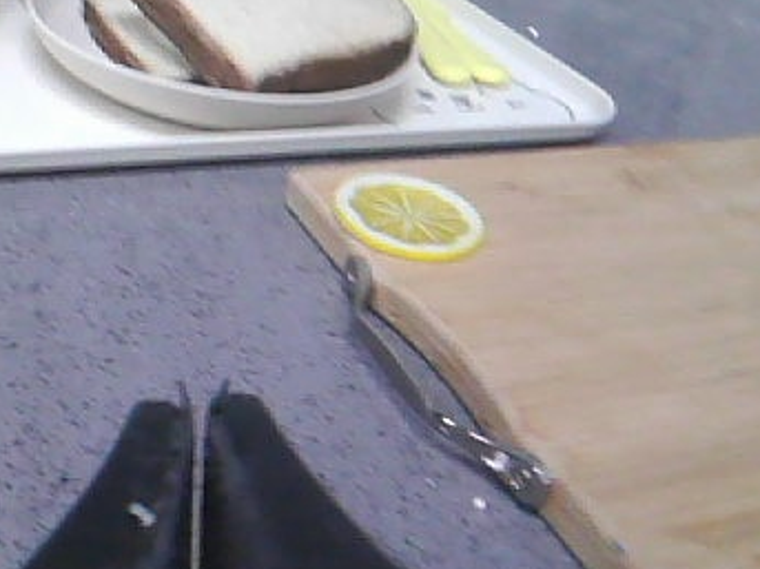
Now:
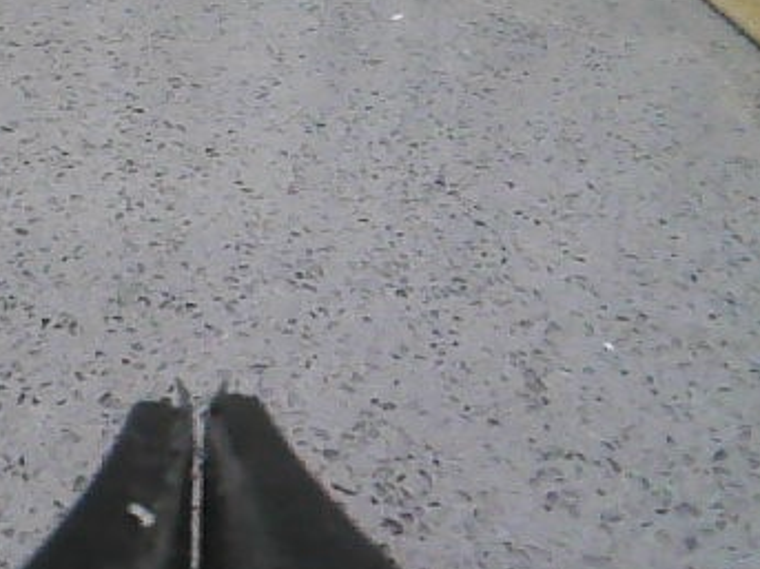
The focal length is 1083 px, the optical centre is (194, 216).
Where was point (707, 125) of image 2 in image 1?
[286, 363]
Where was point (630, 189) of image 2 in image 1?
hidden
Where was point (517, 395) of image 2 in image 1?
out of view
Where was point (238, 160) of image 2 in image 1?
out of view
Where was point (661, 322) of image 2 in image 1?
out of view
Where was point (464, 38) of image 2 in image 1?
[92, 301]
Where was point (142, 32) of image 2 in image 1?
out of view
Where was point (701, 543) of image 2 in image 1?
out of view
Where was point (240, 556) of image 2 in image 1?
on the gripper
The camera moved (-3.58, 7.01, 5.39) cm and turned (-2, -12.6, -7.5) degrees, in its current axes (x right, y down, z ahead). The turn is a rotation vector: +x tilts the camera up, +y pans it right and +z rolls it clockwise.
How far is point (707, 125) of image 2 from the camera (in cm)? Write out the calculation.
In image 1: (286, 363)
Lens distortion: small
Corrected for the turn = (286, 363) rotated by (2, 12.6, 7.5) degrees = (514, 357)
Parallax in y = 357 − 125 = 232 px
Pixels from centre = 357 − 216 = 141 px
Depth = (focal length × move down − pixels from centre × move ahead) / parallax = (1083 × 7.01 − 141 × 5.39) / 232 = (7591.83 − 759.99) / 232 = 6831.84 / 232 = 29.4 cm
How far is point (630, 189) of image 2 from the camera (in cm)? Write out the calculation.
In image 1: hidden, so can't triangulate
Depth by eye ≈ 26.2 cm
